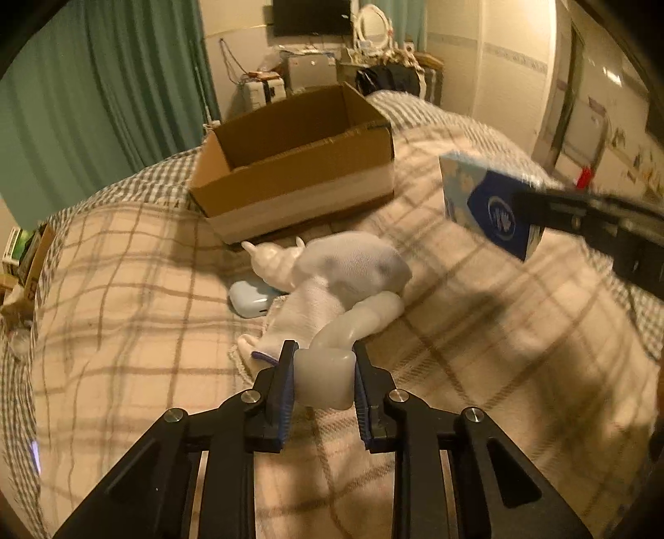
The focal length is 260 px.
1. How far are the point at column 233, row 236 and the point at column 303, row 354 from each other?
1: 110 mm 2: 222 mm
2
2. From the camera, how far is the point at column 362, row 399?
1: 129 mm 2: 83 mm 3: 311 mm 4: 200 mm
2
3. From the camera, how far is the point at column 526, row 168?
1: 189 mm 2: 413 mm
2
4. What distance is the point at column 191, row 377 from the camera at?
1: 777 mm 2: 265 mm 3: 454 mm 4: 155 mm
4
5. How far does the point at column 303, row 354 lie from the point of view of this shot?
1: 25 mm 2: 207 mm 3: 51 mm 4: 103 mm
4
